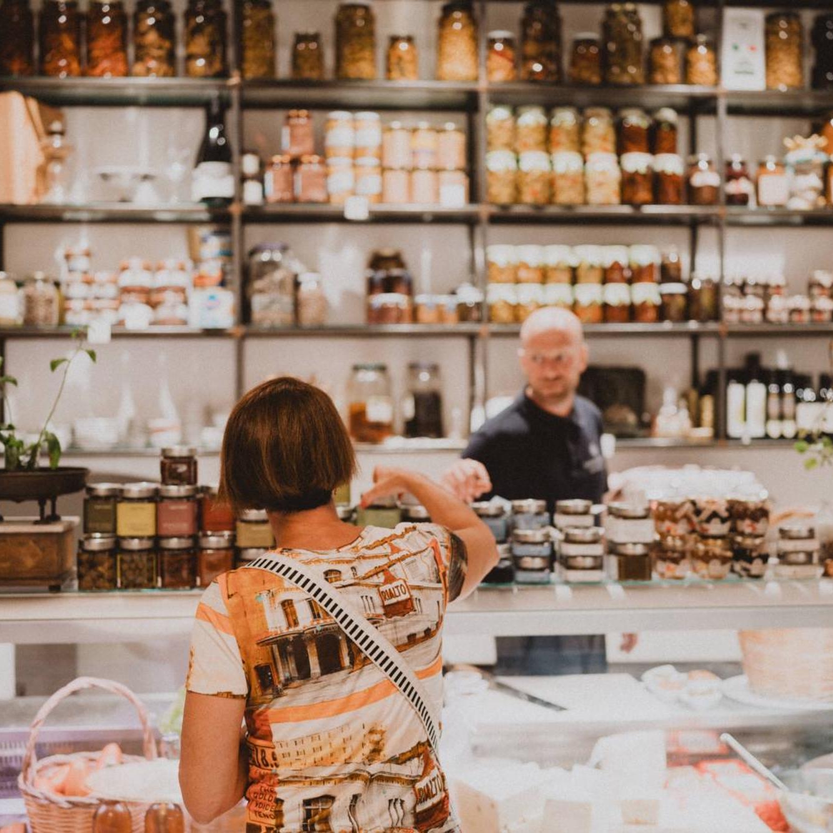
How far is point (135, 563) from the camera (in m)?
1.862
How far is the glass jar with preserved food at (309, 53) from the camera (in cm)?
411.7
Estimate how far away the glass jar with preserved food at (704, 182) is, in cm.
428.9
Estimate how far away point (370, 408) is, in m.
4.250
